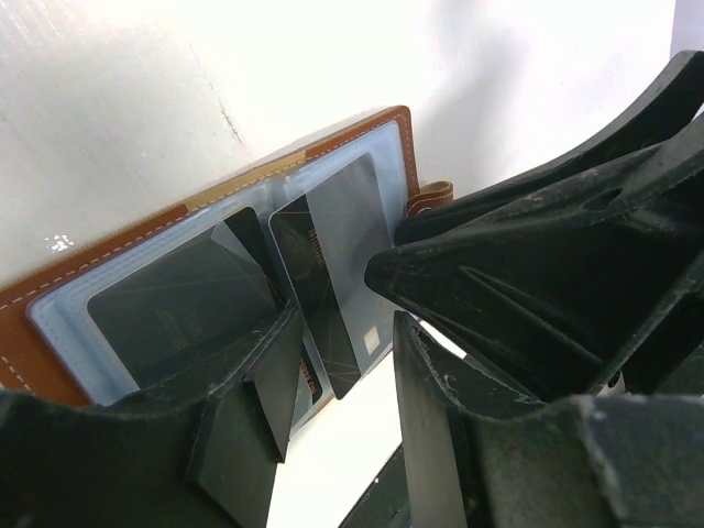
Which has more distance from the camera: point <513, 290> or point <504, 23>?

It would be point <504, 23>.

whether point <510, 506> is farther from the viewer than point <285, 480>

no

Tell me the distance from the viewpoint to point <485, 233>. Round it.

Around 0.13 meters.

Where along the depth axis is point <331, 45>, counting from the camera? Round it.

Point <331, 45> sits about 0.15 meters away.

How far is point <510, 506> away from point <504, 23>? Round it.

It comes to 0.24 meters.

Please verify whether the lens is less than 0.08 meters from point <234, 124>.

no

